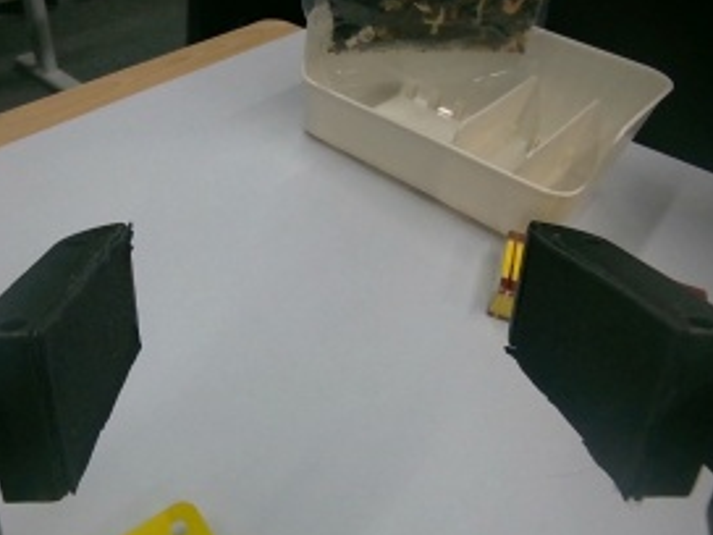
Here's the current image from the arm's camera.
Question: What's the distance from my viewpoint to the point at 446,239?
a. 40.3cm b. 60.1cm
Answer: a

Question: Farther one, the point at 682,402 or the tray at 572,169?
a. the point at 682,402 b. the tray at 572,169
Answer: b

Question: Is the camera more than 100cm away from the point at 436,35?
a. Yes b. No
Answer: b

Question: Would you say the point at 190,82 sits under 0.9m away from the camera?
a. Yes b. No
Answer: a

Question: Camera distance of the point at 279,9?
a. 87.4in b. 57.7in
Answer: b

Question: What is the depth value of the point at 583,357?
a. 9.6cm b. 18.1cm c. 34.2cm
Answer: a

